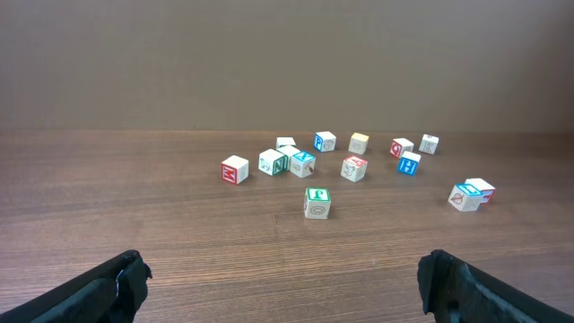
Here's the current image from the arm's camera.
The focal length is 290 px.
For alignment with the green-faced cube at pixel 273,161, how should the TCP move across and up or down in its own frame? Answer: 0.8 inches left and 5.1 inches down
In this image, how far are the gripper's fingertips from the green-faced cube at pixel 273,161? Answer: 14.6 inches
